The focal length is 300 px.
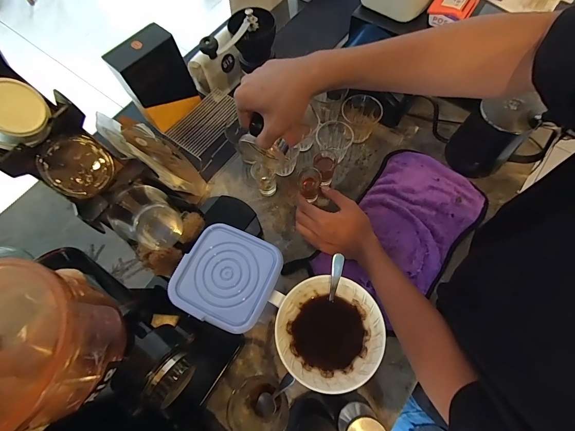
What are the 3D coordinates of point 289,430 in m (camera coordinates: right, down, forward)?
(0.003, 0.311, 0.431)

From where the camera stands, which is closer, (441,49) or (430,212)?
(441,49)

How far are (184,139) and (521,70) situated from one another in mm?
529

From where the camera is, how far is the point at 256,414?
432mm

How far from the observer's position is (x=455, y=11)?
1.758 ft

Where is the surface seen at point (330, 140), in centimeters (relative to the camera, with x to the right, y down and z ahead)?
(8.8, -15.1, 60.3)

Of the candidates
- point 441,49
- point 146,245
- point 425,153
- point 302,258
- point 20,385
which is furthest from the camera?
point 425,153

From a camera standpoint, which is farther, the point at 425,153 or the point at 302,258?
the point at 425,153

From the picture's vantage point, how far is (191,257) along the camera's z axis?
0.342m

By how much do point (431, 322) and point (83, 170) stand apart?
56.7 centimetres

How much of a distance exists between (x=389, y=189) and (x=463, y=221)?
14.0 centimetres

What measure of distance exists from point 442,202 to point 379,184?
11.6 centimetres

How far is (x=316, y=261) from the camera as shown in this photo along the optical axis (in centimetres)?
52.6

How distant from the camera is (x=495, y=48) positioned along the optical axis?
297 millimetres

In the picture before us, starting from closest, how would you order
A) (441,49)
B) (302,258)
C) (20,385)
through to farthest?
1. (20,385)
2. (441,49)
3. (302,258)

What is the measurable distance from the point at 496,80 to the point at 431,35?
86 mm

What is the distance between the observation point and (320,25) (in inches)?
31.16

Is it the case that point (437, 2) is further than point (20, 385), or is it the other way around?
point (437, 2)

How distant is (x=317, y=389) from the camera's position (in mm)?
292

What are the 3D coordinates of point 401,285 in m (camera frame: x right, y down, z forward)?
(0.159, 0.097, 0.416)

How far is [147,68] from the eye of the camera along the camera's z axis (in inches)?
21.07

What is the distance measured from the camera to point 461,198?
0.549m

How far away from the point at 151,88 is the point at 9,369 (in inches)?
19.45
